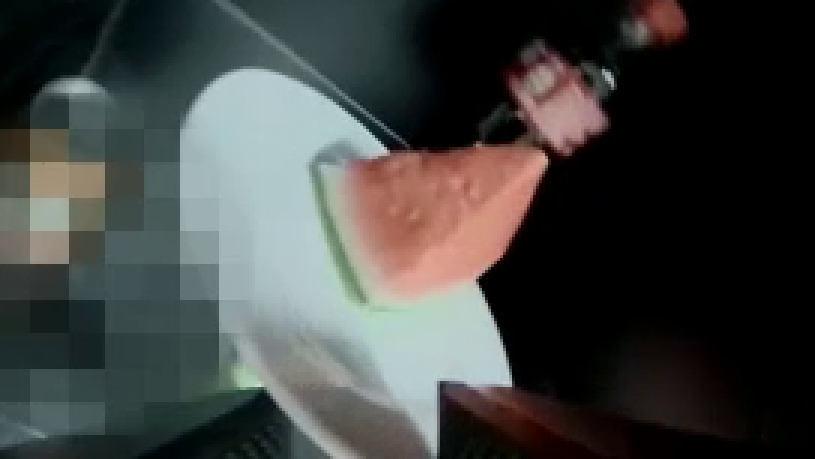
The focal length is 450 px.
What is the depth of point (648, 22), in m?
0.194
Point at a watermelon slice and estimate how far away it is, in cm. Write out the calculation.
Pixel: (414, 220)
Endpoints: (334, 239), (530, 208)
Apparent size = √((530 - 334)² + (239 - 208)²) = 198 px
Physical size ≈ 6.3 cm
Distance from the camera = focal length · physical size / apparent size = 450 · 6.3 / 198 = 14.3 cm
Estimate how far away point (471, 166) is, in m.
0.137
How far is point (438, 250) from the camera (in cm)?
13.1
